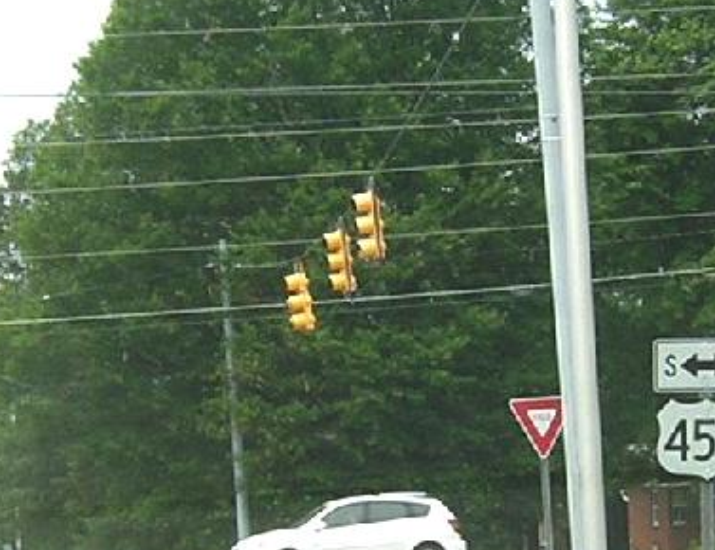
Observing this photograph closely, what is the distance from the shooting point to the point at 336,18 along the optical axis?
154 feet

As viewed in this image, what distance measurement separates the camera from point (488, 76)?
47.0 metres

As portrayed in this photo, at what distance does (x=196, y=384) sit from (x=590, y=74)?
12.9 meters

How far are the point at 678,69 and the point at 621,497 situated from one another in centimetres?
1183

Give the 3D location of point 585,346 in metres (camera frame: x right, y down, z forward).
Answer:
(2.07, 0.65, 17.04)

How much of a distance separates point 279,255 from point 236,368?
3.02m

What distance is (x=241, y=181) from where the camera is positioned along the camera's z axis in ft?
153

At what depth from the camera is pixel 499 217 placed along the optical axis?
1845 inches

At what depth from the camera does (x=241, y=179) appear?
46555 millimetres

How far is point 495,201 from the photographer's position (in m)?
46.6

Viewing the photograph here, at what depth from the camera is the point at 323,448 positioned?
46.8 m

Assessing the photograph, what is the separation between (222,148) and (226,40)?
2.72 meters

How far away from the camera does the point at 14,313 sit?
4843 cm

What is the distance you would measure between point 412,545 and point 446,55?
18344 millimetres

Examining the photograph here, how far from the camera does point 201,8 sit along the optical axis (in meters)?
46.8

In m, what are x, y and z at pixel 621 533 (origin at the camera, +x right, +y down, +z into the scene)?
(7.38, 7.25, 52.26)

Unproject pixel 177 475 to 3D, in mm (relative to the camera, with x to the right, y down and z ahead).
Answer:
(-4663, 5179, 48005)

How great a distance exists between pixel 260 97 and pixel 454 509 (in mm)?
11465
